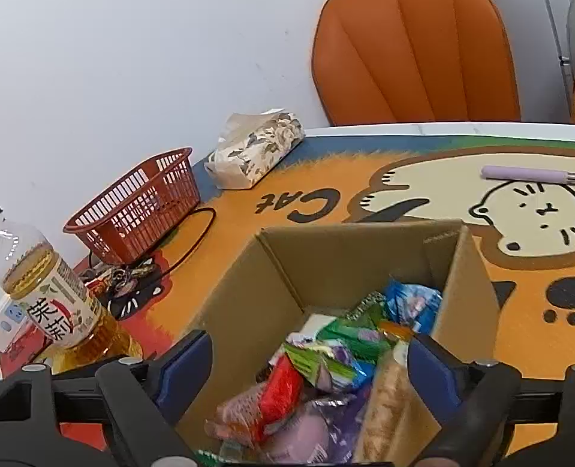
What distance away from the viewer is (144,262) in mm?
619

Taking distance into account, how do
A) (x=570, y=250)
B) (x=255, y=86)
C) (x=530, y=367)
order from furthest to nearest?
1. (x=255, y=86)
2. (x=570, y=250)
3. (x=530, y=367)

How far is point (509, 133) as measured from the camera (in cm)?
46.2

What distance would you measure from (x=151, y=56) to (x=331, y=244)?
683 millimetres

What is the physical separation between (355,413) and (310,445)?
0.102 feet

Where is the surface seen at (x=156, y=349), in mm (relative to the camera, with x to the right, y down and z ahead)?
(-137, 121, 443)

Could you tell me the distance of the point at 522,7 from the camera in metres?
0.84

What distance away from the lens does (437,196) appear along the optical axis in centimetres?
43.5

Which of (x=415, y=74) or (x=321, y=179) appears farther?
(x=415, y=74)

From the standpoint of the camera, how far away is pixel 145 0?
2.505 ft

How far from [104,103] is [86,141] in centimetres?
7.8

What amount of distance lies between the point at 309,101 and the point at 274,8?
0.794 feet

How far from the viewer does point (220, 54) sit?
0.89 metres

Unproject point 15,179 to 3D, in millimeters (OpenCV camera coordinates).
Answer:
(-471, -92, 671)

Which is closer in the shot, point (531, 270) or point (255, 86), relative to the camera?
point (531, 270)

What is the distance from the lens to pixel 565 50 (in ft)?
2.74

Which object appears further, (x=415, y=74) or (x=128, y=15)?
(x=415, y=74)

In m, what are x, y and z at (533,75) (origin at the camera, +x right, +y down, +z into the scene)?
(0.599, -0.387, 0.929)

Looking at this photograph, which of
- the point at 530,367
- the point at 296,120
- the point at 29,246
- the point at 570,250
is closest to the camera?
the point at 530,367

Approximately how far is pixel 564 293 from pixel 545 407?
9.44 inches

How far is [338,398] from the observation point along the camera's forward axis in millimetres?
229

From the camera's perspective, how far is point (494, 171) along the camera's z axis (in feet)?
1.33

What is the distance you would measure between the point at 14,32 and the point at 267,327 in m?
0.69
